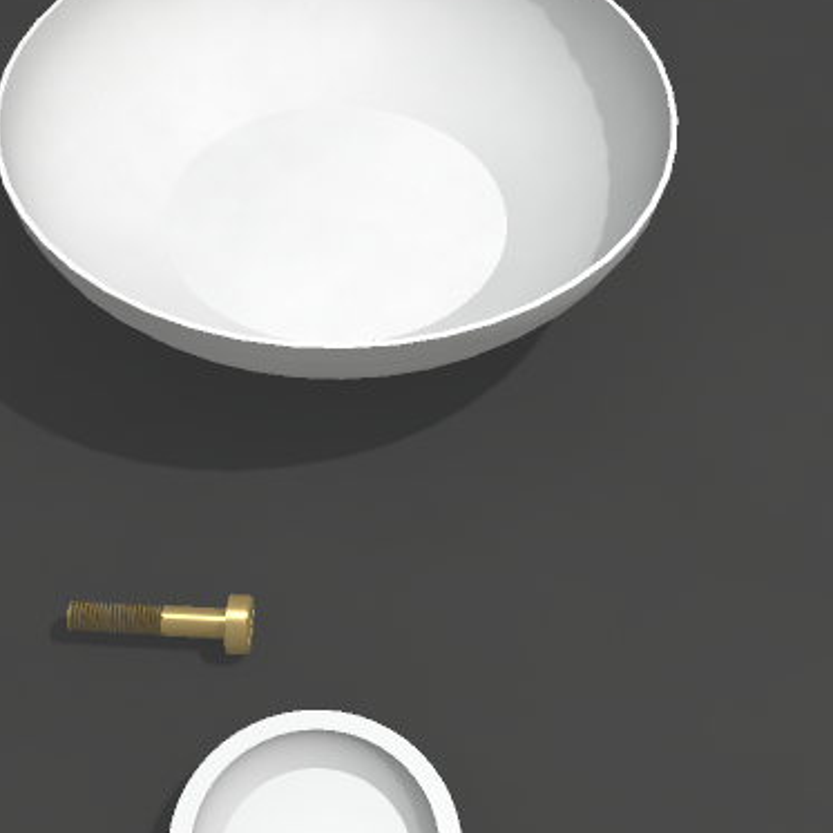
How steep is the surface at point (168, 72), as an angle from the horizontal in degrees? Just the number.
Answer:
41
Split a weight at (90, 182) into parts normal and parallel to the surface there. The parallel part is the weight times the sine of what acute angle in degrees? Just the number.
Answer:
40
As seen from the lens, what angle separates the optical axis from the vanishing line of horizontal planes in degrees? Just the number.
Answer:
52
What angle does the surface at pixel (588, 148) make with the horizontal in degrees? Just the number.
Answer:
42
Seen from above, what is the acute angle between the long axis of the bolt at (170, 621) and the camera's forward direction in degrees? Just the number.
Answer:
88
